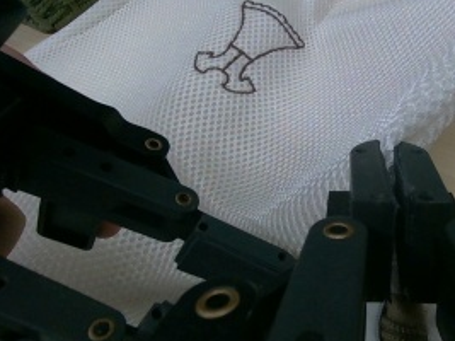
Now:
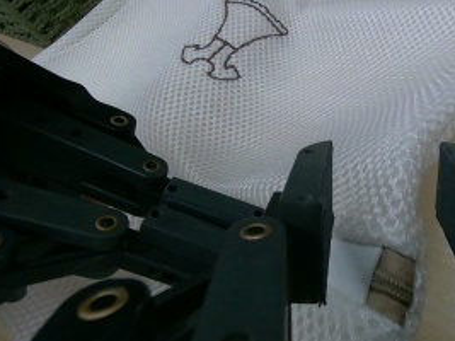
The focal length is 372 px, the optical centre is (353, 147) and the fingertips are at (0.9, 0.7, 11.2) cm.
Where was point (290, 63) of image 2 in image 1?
[306, 78]
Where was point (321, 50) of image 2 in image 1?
[335, 61]
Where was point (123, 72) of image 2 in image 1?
[131, 75]
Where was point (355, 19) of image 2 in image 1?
[369, 26]
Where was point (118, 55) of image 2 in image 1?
[125, 53]
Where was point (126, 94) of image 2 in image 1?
[134, 101]
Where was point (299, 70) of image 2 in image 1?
[313, 85]
